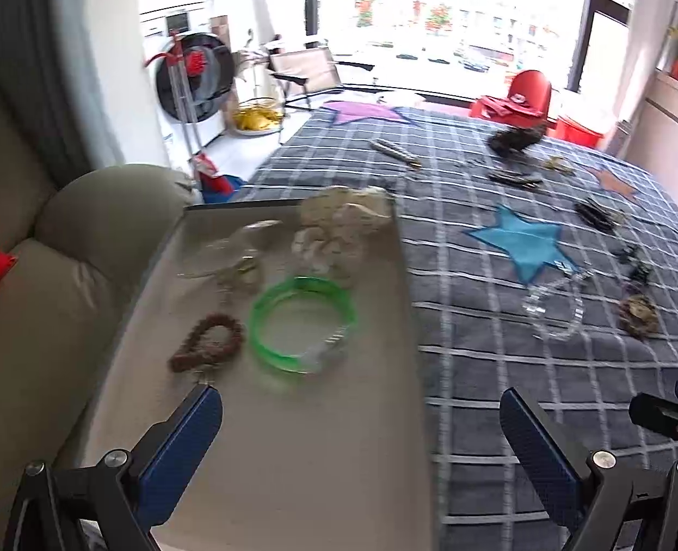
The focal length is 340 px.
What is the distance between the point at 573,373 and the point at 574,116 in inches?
81.37

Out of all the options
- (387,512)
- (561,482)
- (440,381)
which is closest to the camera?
(561,482)

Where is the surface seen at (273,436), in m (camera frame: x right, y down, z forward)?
(-0.041, 0.097, 0.185)

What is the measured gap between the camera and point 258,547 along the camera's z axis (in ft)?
0.451

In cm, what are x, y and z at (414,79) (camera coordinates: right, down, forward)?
(47.5, -130.2, 191.6)

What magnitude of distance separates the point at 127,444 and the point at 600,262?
46.8cm

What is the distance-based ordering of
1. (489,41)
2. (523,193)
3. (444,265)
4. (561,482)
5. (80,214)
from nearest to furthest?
(561,482) → (444,265) → (523,193) → (80,214) → (489,41)

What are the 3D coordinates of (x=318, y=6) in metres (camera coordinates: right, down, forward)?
(-0.163, -1.723, 1.640)

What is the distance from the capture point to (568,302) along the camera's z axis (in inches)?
9.98

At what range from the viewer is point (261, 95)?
1913 mm

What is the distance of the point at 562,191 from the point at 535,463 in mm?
452

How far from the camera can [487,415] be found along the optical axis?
0.192 metres

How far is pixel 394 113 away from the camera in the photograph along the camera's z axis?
22.90 inches

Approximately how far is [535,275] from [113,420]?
37.0cm

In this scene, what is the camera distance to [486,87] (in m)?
1.824

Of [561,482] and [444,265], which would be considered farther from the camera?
[444,265]

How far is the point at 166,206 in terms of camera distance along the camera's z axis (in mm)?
502

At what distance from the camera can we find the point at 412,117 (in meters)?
0.568

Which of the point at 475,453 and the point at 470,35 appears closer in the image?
the point at 475,453

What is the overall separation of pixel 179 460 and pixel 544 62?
248.0cm

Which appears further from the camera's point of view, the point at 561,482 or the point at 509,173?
the point at 509,173

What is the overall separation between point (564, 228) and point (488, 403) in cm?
25.7

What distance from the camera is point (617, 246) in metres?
0.311
